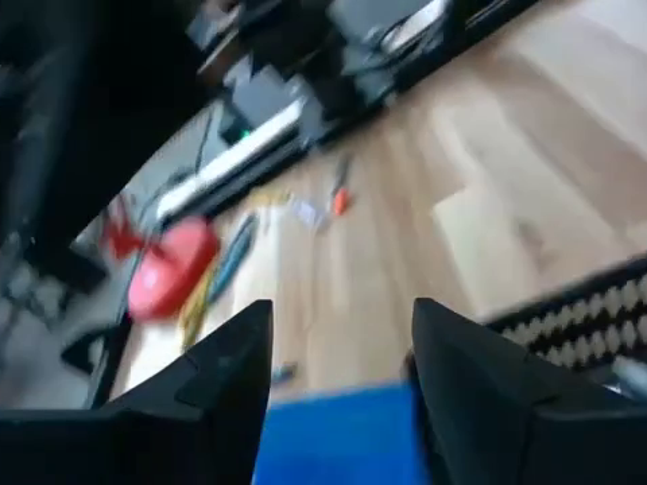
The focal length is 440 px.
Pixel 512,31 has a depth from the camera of 44.8 cm.
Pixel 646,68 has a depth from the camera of 32.0 cm.
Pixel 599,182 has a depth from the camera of 28.6 cm.
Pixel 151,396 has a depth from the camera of 5.9 cm.
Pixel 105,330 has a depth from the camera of 53.9 cm.
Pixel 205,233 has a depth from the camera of 54.6 cm.
